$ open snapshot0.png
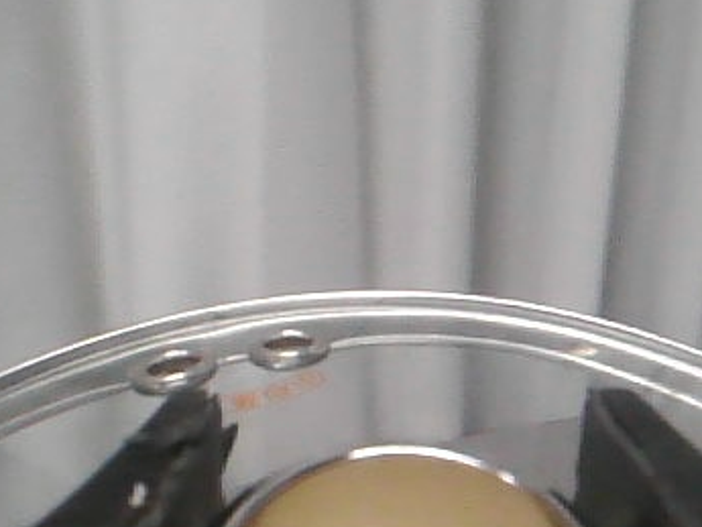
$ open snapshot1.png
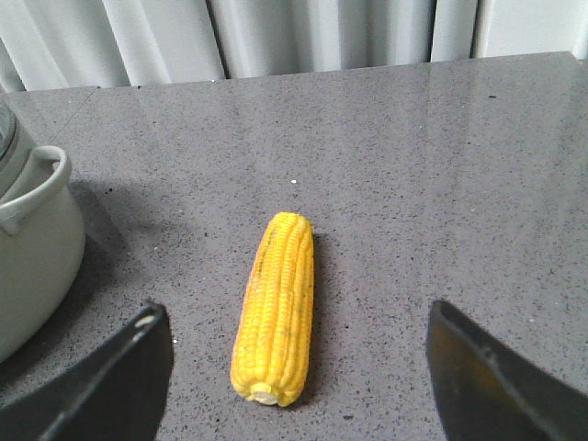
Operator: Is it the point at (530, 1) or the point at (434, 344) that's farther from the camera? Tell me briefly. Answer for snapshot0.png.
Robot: The farther one is the point at (530, 1).
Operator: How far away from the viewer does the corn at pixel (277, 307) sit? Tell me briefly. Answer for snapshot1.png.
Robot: Depth: 12 in.
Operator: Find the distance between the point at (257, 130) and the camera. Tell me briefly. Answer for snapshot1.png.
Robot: Approximately 22 in.
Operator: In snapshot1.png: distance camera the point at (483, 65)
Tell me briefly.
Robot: About 24 in from the camera.
